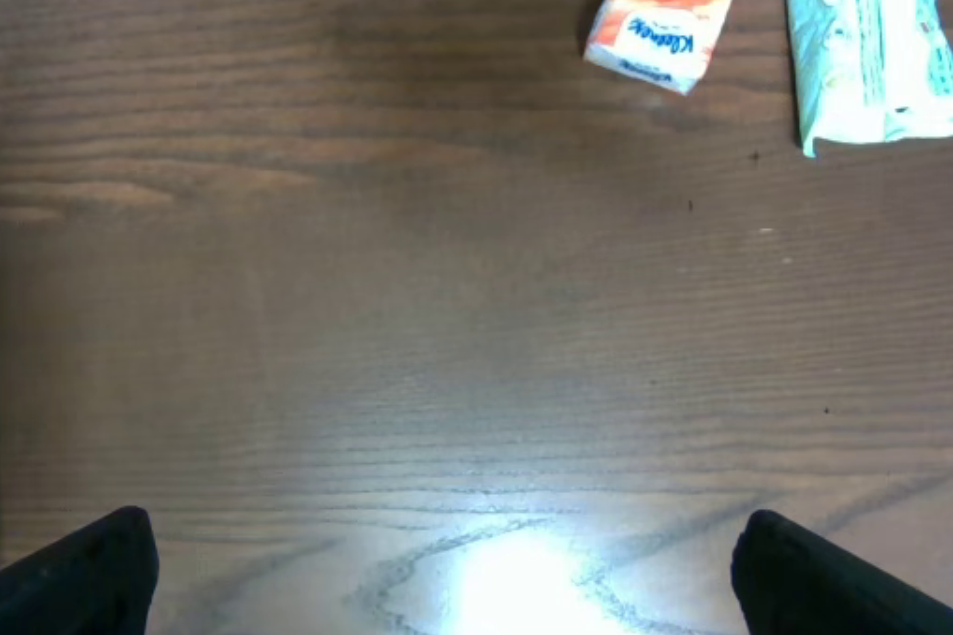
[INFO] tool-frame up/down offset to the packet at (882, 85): 5.2 centimeters up
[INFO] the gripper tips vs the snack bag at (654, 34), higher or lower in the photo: lower
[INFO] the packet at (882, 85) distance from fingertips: 30.1 centimeters
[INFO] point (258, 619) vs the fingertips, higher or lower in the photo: lower
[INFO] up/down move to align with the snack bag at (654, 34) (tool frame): 7.2 centimeters up
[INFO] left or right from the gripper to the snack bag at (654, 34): right
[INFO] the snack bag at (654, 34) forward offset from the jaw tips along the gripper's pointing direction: 22.6 centimeters
